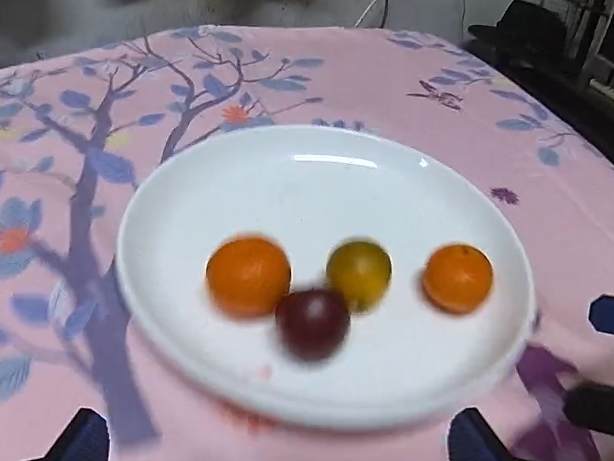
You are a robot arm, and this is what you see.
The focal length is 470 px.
viewer distance to the large orange @ (247, 273) - 9 inches.
